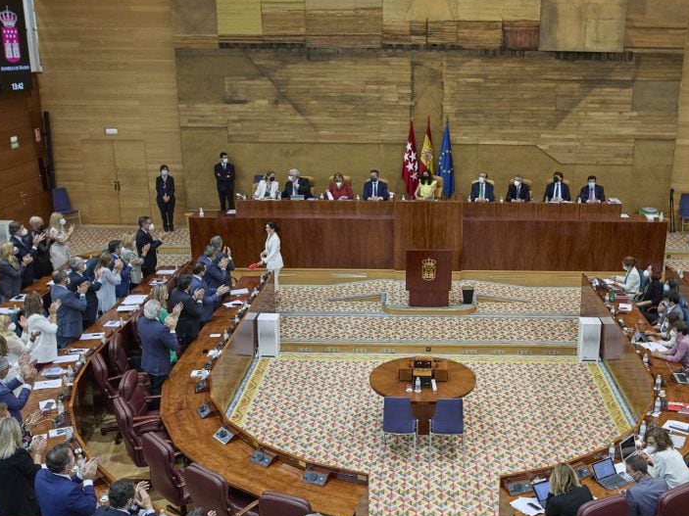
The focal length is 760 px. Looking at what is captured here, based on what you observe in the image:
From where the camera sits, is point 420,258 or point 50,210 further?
point 50,210

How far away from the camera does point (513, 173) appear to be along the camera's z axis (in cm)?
1865

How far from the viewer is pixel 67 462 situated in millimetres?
5564

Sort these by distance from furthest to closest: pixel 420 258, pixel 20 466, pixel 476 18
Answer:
pixel 476 18
pixel 420 258
pixel 20 466

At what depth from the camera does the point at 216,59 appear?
1887 cm

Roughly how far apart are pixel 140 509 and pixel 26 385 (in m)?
3.17

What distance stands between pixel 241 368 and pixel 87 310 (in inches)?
92.5

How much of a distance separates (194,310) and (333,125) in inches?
370

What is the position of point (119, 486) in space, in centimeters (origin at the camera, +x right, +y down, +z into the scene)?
(-145, 148, 502)

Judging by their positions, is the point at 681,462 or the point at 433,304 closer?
the point at 681,462

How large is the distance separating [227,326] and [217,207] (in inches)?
364

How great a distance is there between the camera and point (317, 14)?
18.2 metres

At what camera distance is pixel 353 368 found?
11.6 m

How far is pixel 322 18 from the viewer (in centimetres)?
1819

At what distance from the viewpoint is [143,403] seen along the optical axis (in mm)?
8920

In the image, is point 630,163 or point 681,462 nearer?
point 681,462

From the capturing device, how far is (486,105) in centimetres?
1826

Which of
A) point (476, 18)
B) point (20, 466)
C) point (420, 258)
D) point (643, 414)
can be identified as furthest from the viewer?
point (476, 18)

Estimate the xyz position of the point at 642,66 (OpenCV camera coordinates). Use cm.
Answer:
(708, -457, 1780)

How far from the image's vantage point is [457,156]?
18635 mm

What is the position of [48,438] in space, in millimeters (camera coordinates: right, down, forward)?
(-2871, 1764, 7640)

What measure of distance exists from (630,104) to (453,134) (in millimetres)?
4331

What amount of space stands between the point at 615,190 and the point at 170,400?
13557mm
